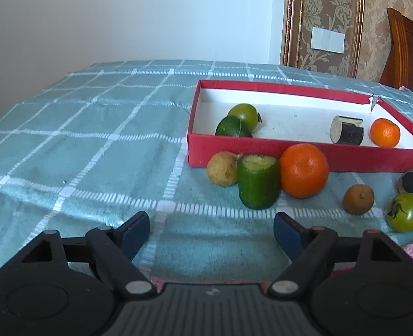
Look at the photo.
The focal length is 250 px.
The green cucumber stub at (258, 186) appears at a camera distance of 0.177 m.
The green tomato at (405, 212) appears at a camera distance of 0.143 m.
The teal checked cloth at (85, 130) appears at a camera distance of 0.290 m.
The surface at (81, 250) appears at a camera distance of 0.093 m.
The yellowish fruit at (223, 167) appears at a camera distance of 0.194 m.
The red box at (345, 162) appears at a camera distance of 0.217 m.
